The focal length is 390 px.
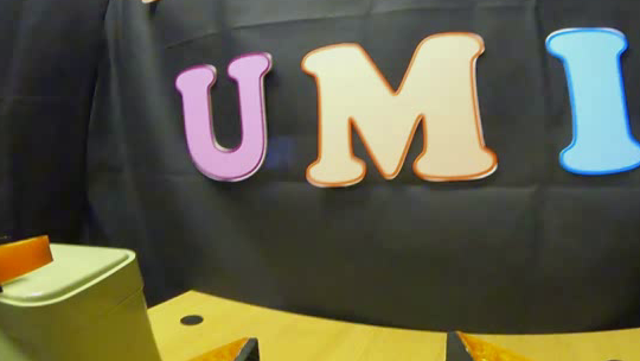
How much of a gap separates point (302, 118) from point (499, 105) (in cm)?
36.7

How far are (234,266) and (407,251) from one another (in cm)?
41.5

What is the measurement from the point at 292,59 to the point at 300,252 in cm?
44.3

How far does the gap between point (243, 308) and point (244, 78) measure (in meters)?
0.586

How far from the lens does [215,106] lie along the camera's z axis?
2.754 ft

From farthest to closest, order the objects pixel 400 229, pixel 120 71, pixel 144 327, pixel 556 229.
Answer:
1. pixel 120 71
2. pixel 400 229
3. pixel 556 229
4. pixel 144 327

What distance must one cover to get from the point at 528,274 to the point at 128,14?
1.215 m

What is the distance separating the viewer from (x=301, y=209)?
0.779 meters

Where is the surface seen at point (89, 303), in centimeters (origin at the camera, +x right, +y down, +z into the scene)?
(-23.2, 13.3, 32.0)

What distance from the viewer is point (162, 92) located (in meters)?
0.895

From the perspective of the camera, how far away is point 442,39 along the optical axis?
2.045ft

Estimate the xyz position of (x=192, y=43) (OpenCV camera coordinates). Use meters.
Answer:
(-0.305, -0.372, 0.844)

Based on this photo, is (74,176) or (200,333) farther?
(74,176)

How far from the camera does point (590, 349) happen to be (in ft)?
1.641

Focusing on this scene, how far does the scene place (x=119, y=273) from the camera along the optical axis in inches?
14.97

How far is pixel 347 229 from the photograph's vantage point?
2.434ft

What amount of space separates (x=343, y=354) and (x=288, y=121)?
1.672ft

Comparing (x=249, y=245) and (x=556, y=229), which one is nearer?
(x=556, y=229)

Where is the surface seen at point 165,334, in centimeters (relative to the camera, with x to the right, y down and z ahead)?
(-33.2, 35.9, 71.6)

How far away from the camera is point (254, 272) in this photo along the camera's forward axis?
85.7 cm

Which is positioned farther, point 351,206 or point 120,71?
point 120,71

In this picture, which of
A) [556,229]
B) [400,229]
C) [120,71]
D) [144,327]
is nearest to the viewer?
[144,327]

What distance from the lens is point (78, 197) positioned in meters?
1.006
